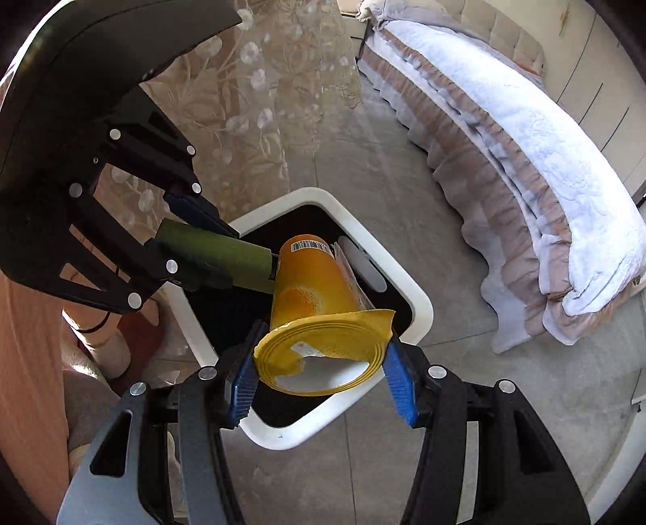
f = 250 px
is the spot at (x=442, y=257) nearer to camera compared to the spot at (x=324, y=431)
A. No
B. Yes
A. No

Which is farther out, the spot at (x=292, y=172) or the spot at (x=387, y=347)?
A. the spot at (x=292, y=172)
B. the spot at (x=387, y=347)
A. the spot at (x=292, y=172)

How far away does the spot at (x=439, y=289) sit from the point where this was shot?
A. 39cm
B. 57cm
B. 57cm

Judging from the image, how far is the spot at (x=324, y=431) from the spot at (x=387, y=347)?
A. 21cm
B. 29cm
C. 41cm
C. 41cm

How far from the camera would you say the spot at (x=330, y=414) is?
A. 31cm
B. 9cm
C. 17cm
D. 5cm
C. 17cm

